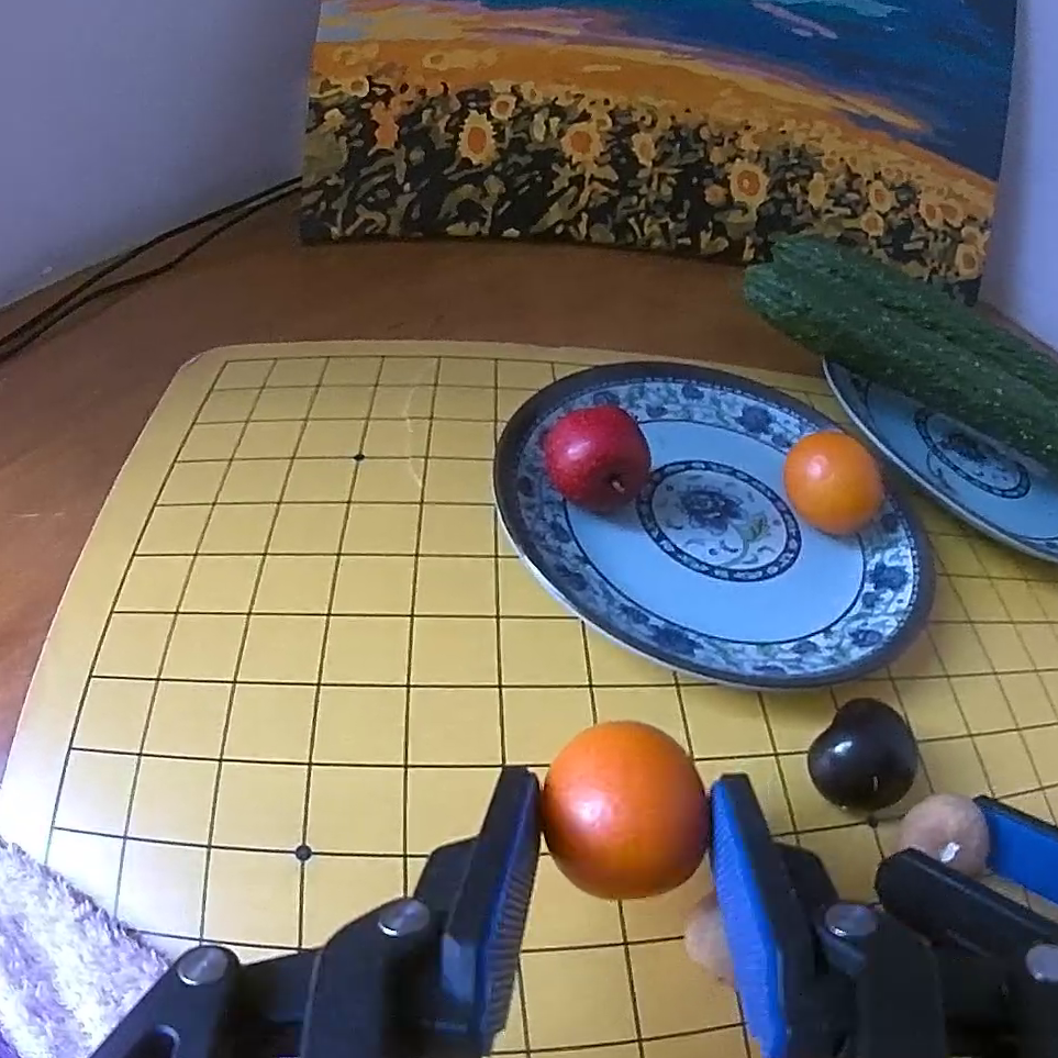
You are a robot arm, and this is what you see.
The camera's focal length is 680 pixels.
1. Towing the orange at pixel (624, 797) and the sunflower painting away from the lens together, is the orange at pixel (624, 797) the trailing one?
Yes.
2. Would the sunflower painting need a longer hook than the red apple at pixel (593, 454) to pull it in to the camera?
Yes.
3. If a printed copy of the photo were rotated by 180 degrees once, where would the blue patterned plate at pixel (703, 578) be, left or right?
Left.
